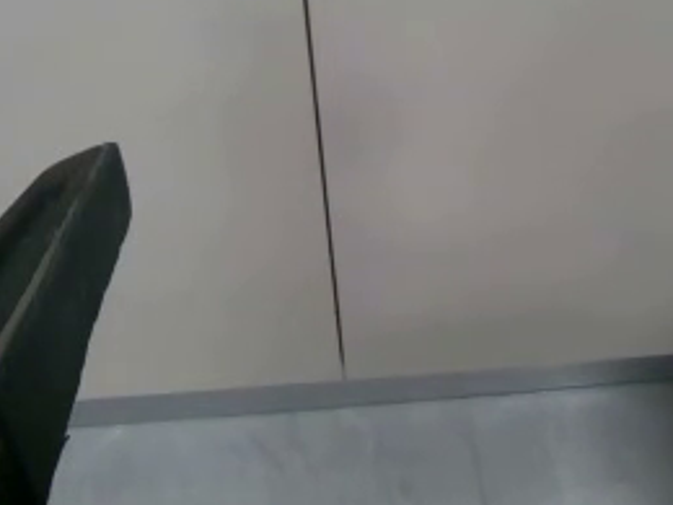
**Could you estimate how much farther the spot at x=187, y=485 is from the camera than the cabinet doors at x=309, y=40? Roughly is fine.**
about 29cm

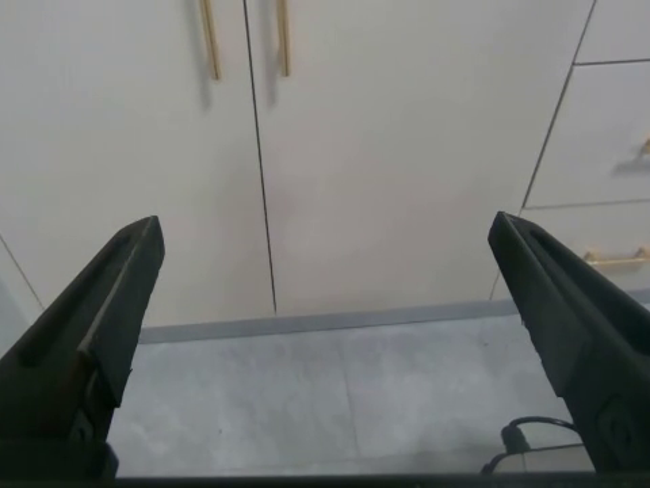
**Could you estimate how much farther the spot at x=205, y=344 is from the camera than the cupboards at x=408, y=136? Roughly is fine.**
about 27cm

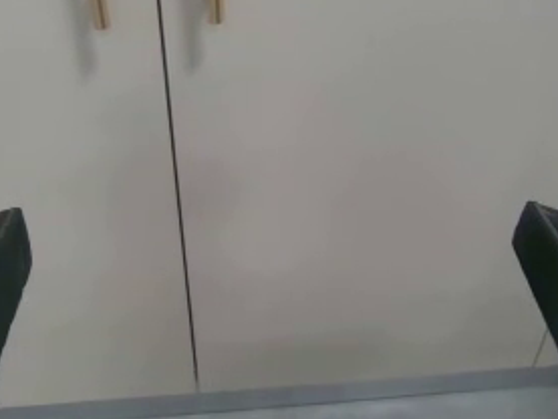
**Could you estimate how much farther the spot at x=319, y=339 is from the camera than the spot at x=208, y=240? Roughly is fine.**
about 11cm

